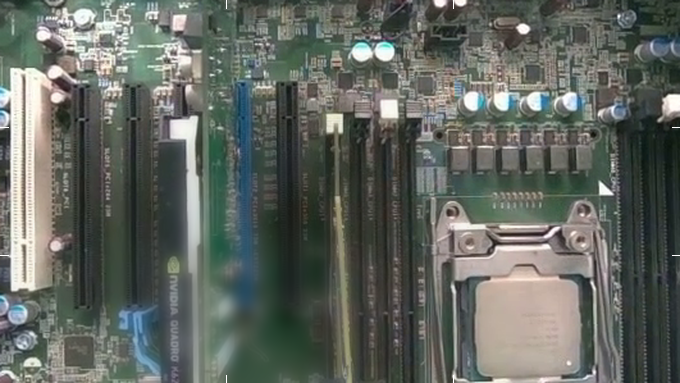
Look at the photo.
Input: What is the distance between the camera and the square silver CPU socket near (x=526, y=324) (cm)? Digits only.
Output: 20.5
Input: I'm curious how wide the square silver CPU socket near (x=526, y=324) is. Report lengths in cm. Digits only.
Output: 4.4
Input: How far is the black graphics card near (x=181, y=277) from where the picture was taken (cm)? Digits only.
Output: 14.0
